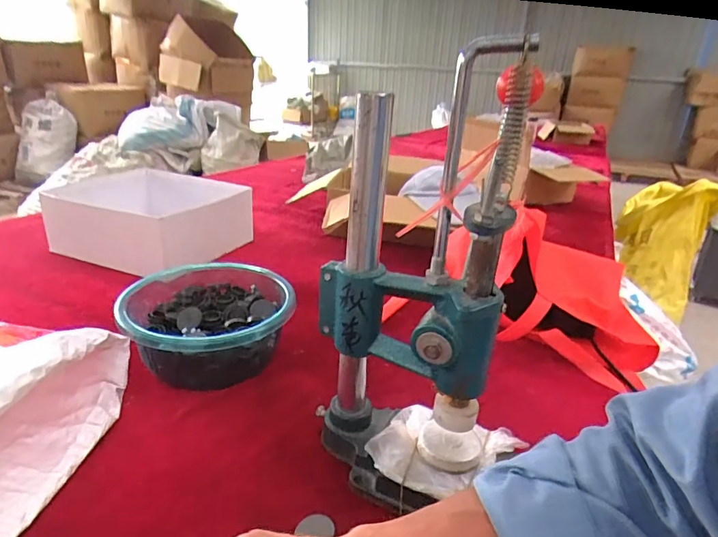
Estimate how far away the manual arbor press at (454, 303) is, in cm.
40.9
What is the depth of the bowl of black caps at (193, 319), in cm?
59.2
